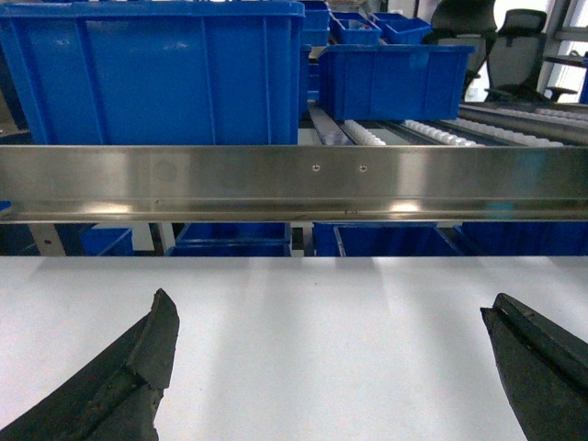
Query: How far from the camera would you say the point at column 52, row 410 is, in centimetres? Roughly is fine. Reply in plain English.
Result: Estimated at 7 cm.
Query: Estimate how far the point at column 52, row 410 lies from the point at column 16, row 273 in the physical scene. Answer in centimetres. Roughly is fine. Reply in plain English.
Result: roughly 58 cm
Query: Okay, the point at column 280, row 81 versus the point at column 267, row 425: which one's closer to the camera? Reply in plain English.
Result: The point at column 267, row 425, it seems.
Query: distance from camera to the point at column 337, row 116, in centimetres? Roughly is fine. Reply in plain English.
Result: The camera is 95 cm from the point at column 337, row 116.
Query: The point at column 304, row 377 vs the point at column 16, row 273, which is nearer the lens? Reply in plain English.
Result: The closer one is the point at column 304, row 377.
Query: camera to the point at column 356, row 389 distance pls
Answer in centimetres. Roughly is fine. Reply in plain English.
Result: About 37 cm from the camera.
